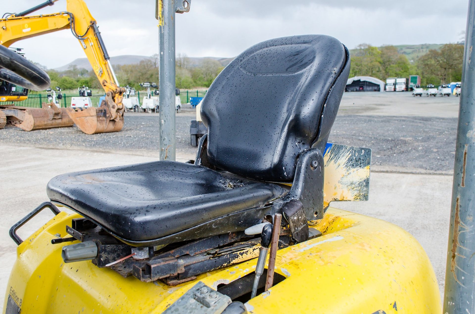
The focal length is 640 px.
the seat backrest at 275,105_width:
0.40 m
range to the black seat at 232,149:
1.48 m
